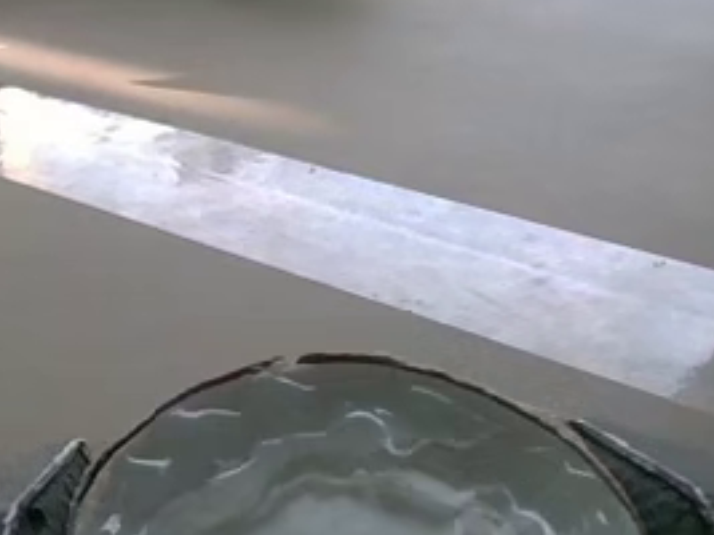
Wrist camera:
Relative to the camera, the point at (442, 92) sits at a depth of 386 mm.
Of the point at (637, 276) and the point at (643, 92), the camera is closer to the point at (637, 276).
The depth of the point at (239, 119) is 368 mm.
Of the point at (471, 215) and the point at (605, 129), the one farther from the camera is the point at (605, 129).
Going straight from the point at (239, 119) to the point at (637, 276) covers 154 mm.
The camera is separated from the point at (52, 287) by 268 mm.
